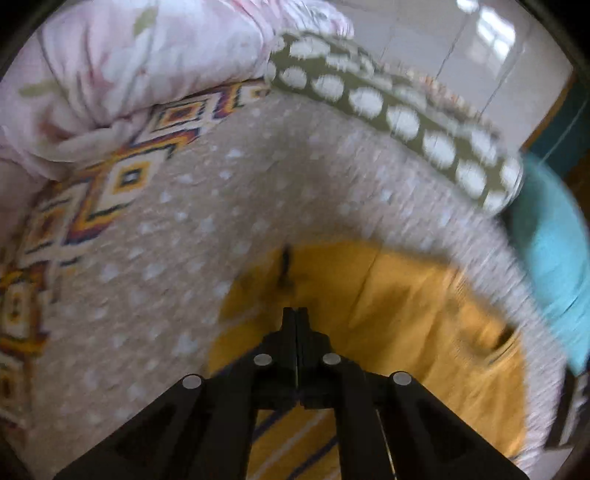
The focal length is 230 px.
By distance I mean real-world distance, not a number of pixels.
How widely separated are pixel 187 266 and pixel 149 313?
0.047 m

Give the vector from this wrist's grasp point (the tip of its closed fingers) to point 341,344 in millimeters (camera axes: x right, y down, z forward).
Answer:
(34, 28, 20)

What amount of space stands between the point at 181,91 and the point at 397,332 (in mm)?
378

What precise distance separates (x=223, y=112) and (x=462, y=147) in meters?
0.308

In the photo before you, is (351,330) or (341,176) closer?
(351,330)

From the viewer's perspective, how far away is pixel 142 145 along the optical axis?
0.704 ft

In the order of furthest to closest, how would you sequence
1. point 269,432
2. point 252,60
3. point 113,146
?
1. point 252,60
2. point 113,146
3. point 269,432

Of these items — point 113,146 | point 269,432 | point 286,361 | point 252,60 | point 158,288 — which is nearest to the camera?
point 286,361

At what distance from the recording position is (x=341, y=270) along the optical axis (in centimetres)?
16.7

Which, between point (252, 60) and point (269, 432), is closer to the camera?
point (269, 432)

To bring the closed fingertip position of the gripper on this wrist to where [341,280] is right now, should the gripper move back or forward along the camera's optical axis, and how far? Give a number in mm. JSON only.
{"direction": "forward", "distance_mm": 36}

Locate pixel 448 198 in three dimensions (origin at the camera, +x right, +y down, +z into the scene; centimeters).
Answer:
(21.3, -7.3, 24.9)

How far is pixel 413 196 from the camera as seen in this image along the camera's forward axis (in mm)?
234

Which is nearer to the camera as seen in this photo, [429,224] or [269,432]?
[269,432]

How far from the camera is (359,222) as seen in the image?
203 millimetres

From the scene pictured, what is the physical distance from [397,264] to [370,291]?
0.035 m

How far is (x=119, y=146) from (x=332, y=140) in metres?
0.278

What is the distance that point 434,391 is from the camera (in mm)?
136

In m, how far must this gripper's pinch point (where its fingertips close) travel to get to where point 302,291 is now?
0.035

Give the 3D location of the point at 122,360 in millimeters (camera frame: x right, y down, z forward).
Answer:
(-124, 79, 117)

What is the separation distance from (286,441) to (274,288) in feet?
0.372

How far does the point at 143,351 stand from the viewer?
4.91 inches

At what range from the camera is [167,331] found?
136 millimetres

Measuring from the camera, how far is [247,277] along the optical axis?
0.163 m

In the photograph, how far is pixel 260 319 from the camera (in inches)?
5.88

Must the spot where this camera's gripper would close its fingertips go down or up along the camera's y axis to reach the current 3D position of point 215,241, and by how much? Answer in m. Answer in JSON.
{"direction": "up", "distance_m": 0.045}

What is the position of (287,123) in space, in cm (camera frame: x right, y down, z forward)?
(-0.6, -16.2, 25.2)
